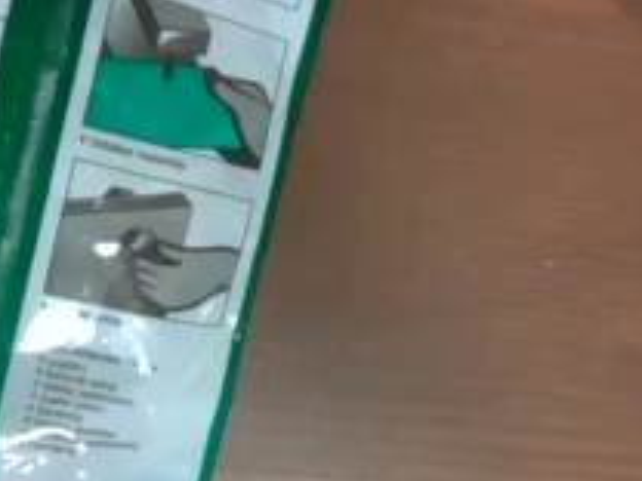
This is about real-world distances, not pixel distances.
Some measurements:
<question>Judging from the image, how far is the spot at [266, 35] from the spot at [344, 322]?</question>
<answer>9.2 cm</answer>
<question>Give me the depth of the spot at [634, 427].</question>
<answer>34.6 cm</answer>
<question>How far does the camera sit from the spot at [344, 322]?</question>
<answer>32.1 cm</answer>
